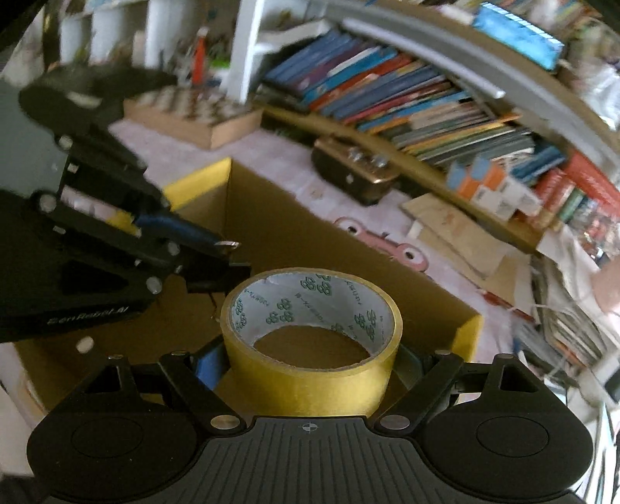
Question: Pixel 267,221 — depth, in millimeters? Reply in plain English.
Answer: Pixel 267,221 is at a depth of 232 mm.

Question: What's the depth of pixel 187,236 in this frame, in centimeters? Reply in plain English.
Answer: Pixel 187,236 sits 13.6 cm from the camera.

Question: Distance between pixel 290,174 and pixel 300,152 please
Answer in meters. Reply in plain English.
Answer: The estimated distance from pixel 300,152 to pixel 290,174 is 0.087 m.

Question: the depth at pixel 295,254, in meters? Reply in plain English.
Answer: In this image, the depth of pixel 295,254 is roughly 0.235 m.

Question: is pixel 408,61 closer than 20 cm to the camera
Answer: No.

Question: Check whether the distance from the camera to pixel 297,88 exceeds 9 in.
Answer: Yes.

